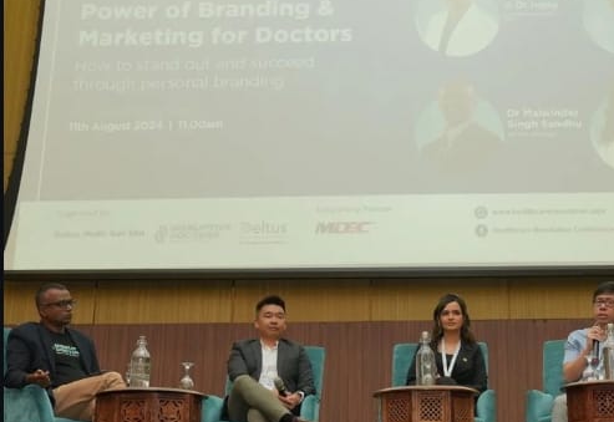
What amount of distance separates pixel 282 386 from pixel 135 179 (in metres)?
1.93

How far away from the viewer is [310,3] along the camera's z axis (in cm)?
594

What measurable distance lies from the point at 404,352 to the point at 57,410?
152 centimetres

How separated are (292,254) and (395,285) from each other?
1.95 feet

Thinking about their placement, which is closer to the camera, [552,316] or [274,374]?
[274,374]

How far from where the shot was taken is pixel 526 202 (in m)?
5.45

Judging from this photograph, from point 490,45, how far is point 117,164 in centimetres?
218

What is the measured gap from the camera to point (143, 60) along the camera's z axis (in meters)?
5.96

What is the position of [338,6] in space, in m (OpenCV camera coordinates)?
(0.18, -1.16, 5.92)

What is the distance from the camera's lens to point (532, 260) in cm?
537

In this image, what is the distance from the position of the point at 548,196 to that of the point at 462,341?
1.47m

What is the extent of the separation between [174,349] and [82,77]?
1.62 meters

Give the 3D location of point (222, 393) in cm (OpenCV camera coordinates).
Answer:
(-46, 101, 564)

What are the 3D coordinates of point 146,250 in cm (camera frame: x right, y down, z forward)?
(-87, 22, 573)

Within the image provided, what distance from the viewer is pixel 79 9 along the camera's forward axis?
20.2 ft

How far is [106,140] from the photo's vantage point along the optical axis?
5.87 meters

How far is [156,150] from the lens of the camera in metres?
5.81

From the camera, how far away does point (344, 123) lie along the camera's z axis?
573 centimetres

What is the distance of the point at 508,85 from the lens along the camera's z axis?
18.6 feet

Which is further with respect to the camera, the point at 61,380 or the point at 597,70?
the point at 597,70

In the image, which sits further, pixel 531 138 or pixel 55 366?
pixel 531 138
